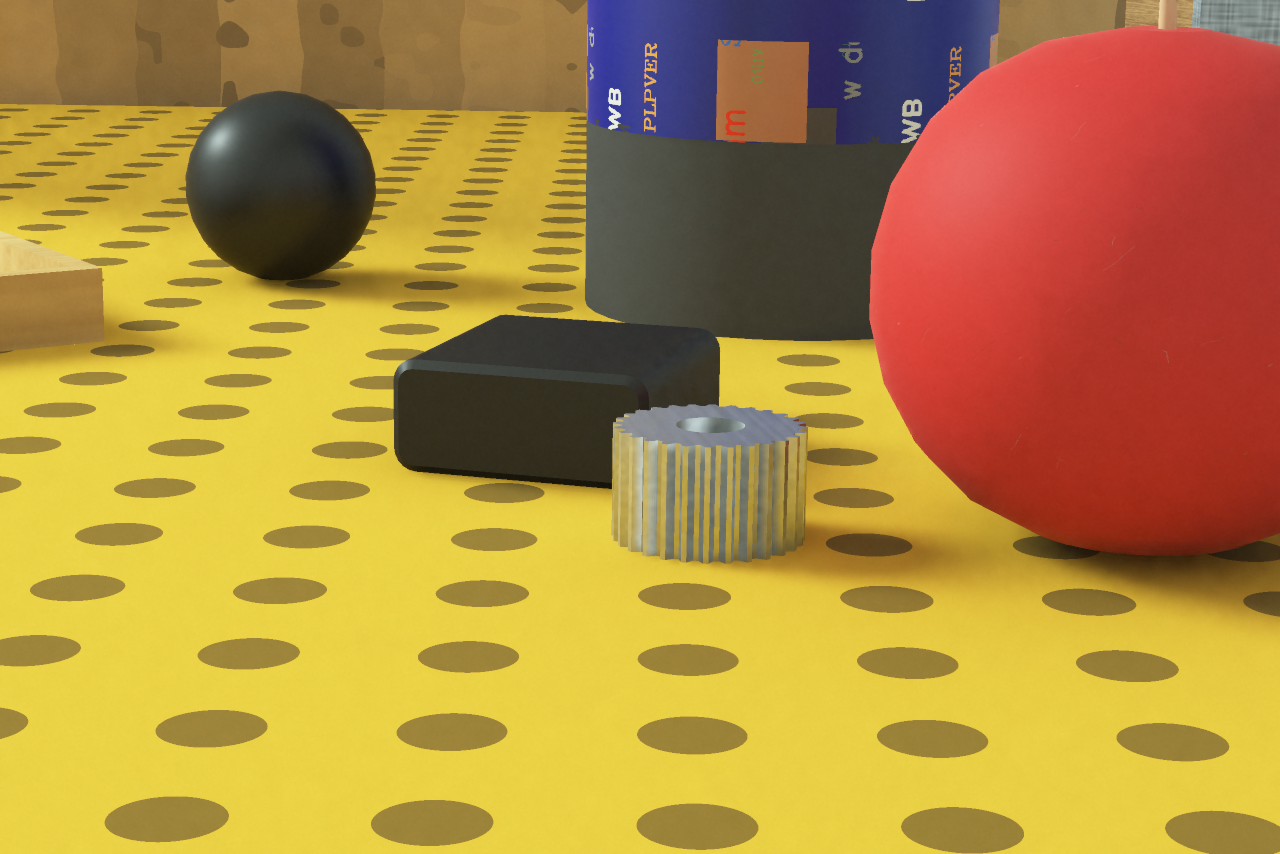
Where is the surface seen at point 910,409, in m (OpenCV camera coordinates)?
(0.038, -0.002, 0.346)

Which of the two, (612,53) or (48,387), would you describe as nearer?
(48,387)

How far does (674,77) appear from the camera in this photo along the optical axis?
504 mm

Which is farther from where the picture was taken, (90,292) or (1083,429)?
(90,292)

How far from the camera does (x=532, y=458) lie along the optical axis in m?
0.39

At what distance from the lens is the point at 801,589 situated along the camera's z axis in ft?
1.10

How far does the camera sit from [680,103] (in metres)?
0.50

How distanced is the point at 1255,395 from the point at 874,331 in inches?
2.32

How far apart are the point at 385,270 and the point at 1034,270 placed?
0.945 ft

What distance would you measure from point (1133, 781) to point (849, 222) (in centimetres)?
25.0

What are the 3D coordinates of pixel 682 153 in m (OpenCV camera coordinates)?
(0.009, -0.056, 0.506)

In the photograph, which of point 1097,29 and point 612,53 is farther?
point 1097,29

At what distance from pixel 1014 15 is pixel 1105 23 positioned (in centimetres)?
3.5

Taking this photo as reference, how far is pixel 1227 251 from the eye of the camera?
31.4 centimetres

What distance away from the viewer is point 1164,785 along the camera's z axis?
265 millimetres

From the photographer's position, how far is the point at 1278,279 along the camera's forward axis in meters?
0.32

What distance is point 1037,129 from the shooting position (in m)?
0.33

